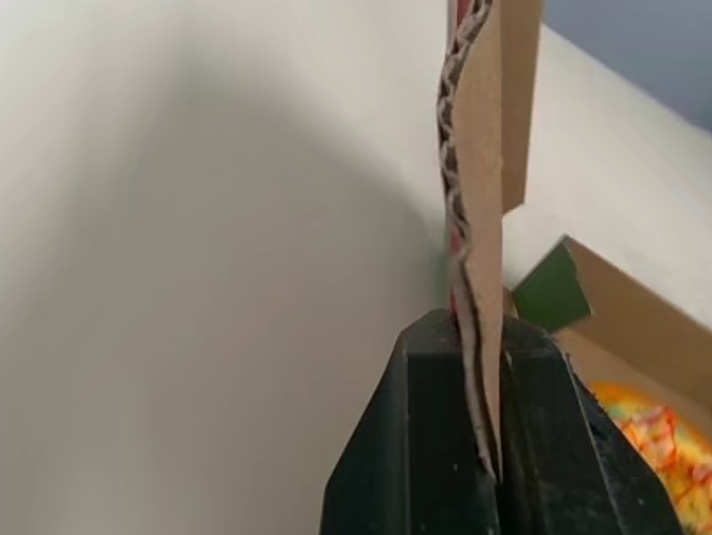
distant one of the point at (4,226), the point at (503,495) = The point at (4,226)
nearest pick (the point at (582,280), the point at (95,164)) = The point at (95,164)
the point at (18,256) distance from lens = 0.236 m
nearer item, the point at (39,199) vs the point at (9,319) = The point at (9,319)
